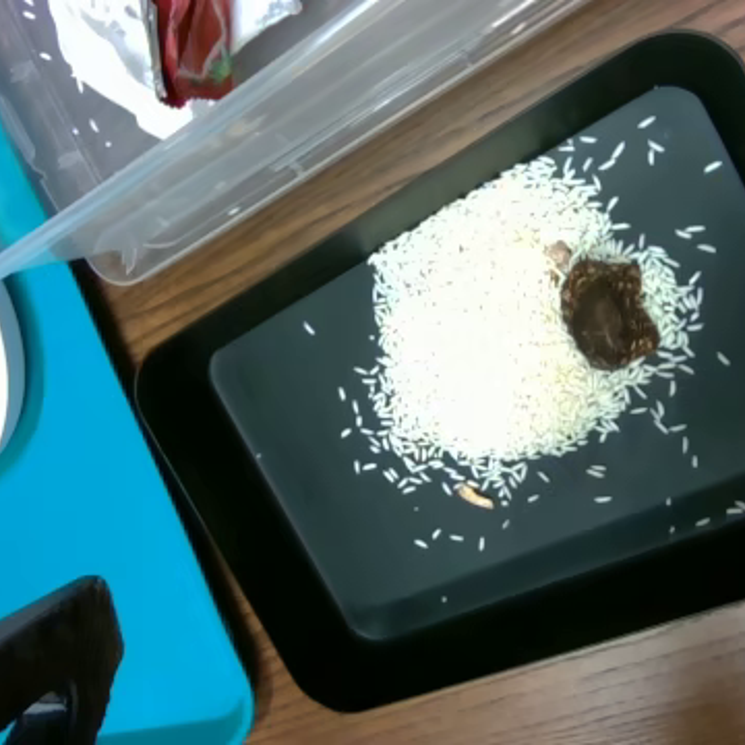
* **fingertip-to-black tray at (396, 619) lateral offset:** 2.0cm left
